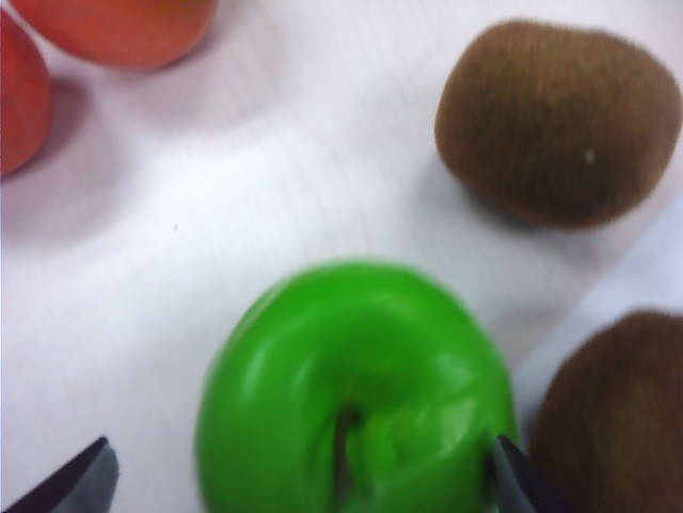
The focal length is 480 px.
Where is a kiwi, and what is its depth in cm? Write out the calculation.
Position in the image: (559, 122)
Edges: (524, 222), (589, 29)
Size in pixels = sqrt((589 - 524)^2 + (222 - 29)^2) = 204 px
Real size: about 6.0 cm
Depth = focal length * real size / size in pixels = 480 * 6.0 / 204 = 14.1 cm
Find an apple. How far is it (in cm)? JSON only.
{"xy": [359, 390], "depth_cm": 10.6}
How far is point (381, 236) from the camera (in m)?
0.18
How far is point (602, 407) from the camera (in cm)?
12.7
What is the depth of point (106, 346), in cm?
18.3
